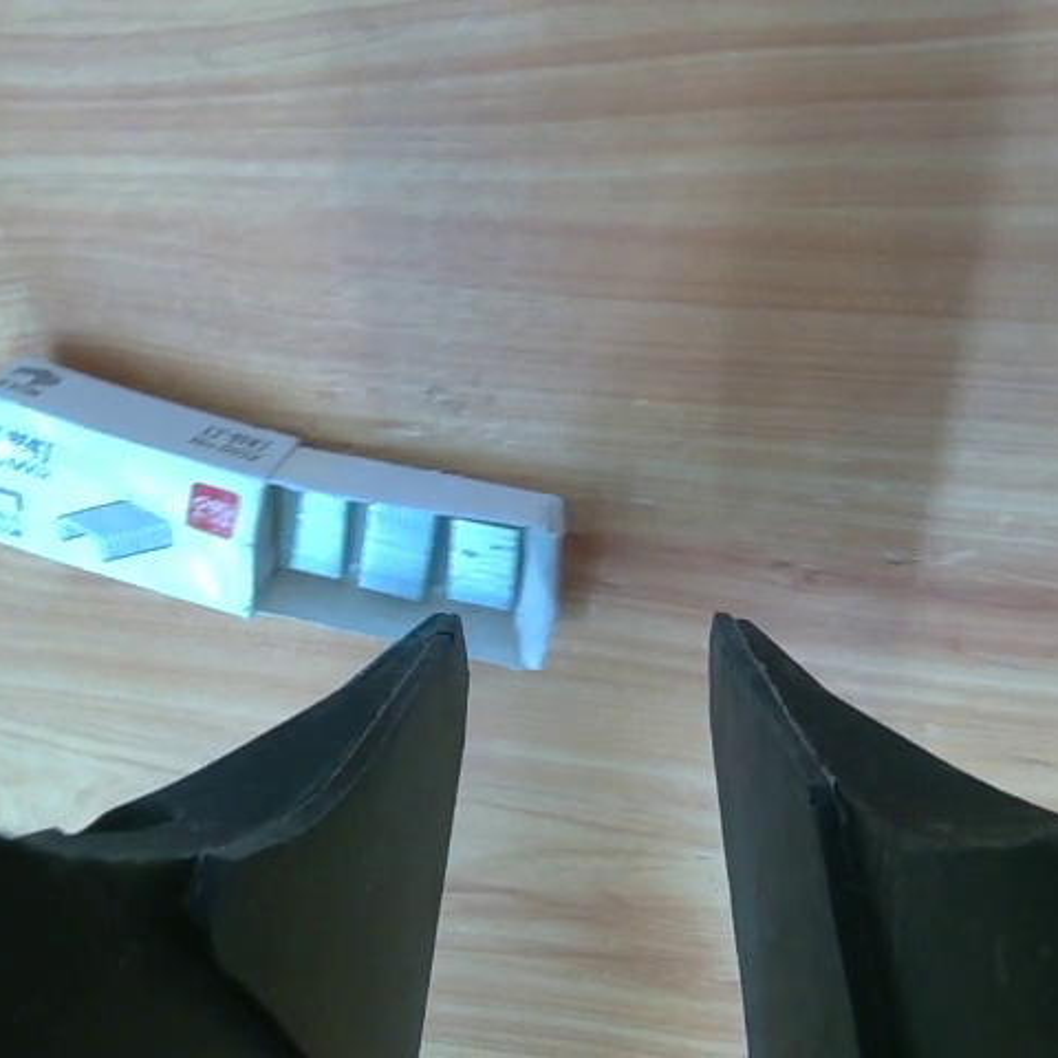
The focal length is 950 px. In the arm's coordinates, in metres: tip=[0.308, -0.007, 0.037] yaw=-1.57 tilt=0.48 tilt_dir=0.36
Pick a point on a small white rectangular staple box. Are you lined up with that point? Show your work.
Small white rectangular staple box: at (170, 497)
Where the gripper would land: (579, 566)
Error right in the picture ≈ -0.066 m
Error up in the picture ≈ 0.018 m
Picture right, in the arm's axes = (cos(yaw), sin(yaw)) = (cos(-1.57), sin(-1.57)) = (0.001, -1.000)
Picture up, in the arm's axes = (-sin(yaw), cos(yaw)) = (1.000, 0.001)
Move = error right × picture right + error up × picture up = -0.066 × (0.001, -1.000) + 0.018 × (1.000, 0.001) = (0.018, 0.066) m
Target = tip + move = (0.308, -0.007) + (0.018, 0.066) = (0.326, 0.059) m
Distance to move = √(0.018² + 0.066²) = 0.068 m
Lined up (within 0.02 m)? 0.068 ≥ 0.02, so no
